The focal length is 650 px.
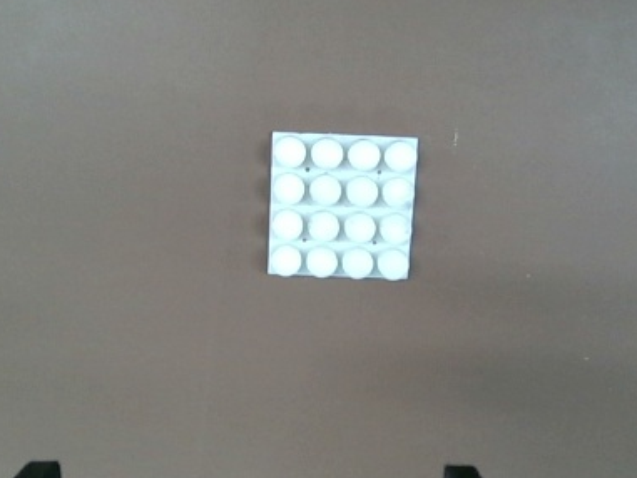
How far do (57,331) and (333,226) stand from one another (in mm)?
273

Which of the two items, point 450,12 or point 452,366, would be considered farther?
point 452,366

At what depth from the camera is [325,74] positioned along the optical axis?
21.95 inches

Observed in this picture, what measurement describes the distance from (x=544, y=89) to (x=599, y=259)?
0.538 feet

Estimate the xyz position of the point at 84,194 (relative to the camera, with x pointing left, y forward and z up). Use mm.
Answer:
(208, 569, 39)

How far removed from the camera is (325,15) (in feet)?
1.798

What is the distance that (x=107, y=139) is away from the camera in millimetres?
561

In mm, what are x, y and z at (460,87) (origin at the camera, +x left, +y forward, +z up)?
(-123, 563, 131)

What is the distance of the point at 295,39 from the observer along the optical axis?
0.551 meters

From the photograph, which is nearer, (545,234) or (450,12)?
(450,12)

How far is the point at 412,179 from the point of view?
1.871 ft

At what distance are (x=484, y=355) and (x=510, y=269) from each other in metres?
0.084

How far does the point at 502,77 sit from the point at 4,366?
0.523 m

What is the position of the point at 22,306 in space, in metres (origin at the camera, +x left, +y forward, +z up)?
(0.272, 0.586, -0.062)

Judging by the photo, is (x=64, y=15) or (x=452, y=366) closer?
(x=64, y=15)

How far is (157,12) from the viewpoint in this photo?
542mm

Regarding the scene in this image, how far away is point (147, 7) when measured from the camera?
1.776 ft

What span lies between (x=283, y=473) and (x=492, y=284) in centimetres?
27.0

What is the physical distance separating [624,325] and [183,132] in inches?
17.40

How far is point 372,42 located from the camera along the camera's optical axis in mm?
554

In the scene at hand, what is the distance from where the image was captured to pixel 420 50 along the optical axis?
0.556 meters
